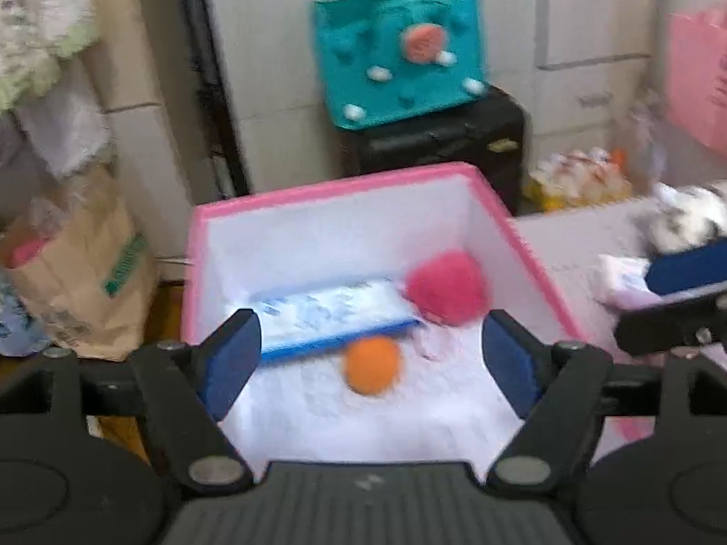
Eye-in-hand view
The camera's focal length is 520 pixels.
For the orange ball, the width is 4 centimeters.
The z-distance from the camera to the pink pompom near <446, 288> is 39 centimeters.
